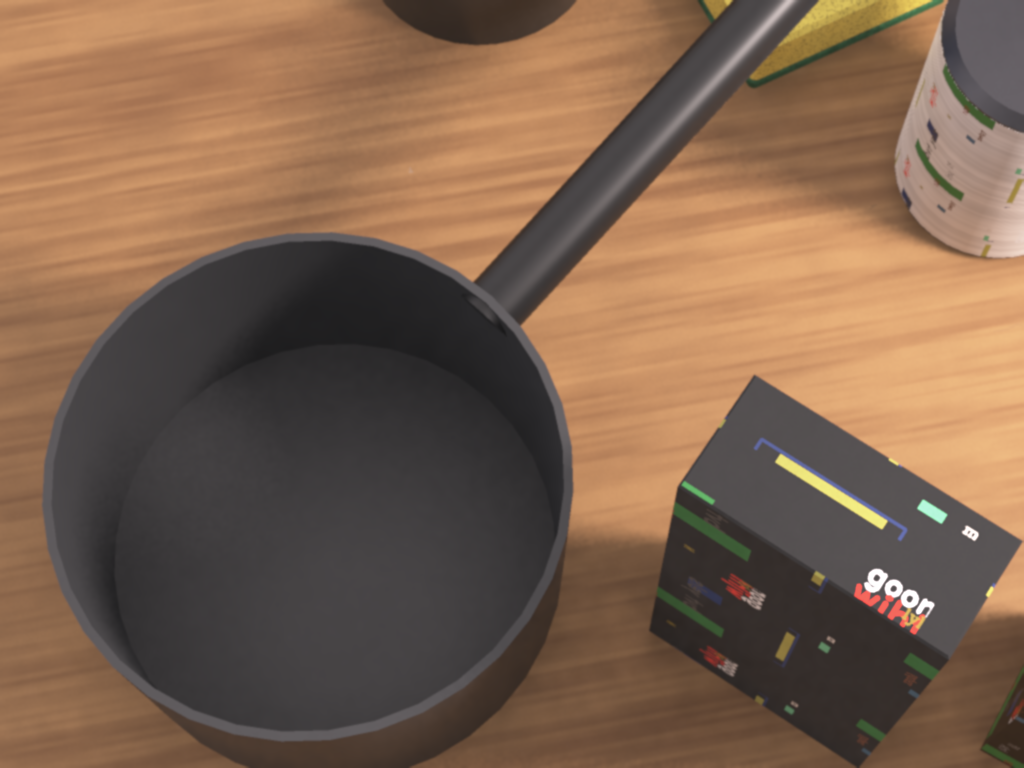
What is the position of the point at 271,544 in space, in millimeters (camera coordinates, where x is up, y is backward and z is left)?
(-58, -765, 87)

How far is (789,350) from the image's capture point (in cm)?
79.1

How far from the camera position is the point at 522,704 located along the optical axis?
74.8 centimetres

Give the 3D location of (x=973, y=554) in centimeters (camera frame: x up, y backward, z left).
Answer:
(-4.7, -58.0, -12.6)

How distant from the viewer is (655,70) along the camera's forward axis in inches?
32.72

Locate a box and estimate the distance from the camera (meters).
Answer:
[820, 572], 0.579 meters

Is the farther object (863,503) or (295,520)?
(295,520)

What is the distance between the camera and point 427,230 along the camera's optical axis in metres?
0.81

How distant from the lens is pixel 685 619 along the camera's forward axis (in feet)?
2.33

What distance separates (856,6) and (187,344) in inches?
11.14

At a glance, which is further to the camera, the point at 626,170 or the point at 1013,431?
the point at 1013,431

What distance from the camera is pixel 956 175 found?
0.75m

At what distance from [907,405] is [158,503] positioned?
10.90 inches

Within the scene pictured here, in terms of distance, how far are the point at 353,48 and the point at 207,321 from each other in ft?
0.50

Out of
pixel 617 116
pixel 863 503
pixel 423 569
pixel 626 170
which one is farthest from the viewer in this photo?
pixel 617 116

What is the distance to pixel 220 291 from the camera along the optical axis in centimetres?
72.6

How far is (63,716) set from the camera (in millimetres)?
749

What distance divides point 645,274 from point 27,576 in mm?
254
